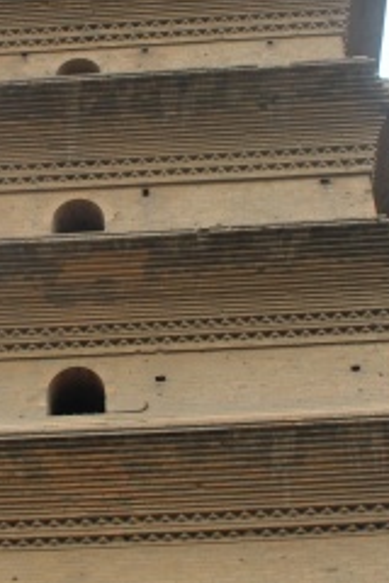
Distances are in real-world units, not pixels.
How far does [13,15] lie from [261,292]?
397 cm

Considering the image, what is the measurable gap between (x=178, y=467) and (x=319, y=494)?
1.01 m

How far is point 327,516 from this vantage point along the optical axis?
1076 cm

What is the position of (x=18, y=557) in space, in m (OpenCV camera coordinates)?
(-1.26, 1.90, 10.74)

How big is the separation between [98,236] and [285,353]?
170cm

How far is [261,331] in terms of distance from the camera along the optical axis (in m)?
11.6

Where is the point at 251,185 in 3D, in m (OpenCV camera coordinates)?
(0.48, -0.89, 12.52)

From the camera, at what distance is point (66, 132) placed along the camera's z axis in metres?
12.8

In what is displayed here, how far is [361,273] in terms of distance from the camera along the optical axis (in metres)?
11.7

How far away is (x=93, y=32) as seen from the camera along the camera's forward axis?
1371 centimetres

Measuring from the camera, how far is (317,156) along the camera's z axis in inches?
496

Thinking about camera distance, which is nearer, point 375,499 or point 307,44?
point 375,499

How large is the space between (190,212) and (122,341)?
4.52 feet

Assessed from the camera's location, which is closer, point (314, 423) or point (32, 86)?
point (314, 423)

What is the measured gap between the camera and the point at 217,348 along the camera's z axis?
38.1 ft

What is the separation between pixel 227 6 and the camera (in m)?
13.7

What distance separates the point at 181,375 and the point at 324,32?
3.78 meters

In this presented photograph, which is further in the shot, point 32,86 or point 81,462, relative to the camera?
point 32,86

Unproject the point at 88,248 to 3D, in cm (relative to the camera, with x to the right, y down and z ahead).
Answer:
(-83, -33, 1168)

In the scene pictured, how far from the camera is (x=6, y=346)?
461 inches

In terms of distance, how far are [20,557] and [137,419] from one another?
133 centimetres
